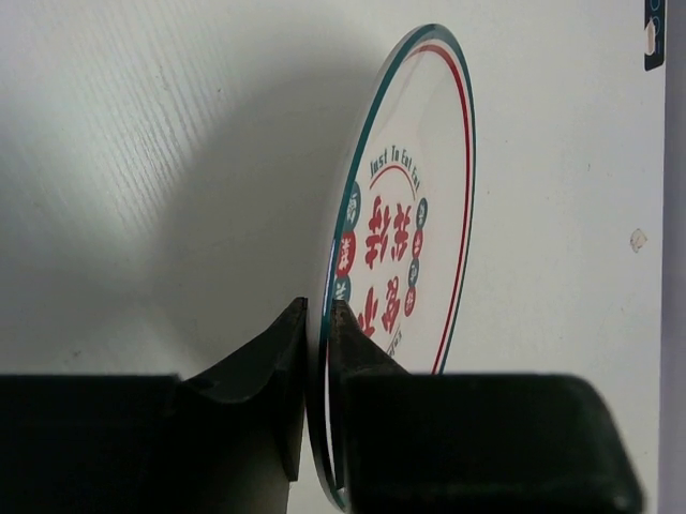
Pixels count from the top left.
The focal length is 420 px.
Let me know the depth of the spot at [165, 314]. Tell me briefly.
I'd say 18 cm.
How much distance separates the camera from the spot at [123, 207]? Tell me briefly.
Estimated at 17 cm.
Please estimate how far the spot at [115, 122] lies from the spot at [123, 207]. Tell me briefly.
They're about 3 cm apart.
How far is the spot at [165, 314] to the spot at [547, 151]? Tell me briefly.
Somewhere around 28 cm.
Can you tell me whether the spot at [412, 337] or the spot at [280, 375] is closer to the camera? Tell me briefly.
The closer one is the spot at [280, 375].
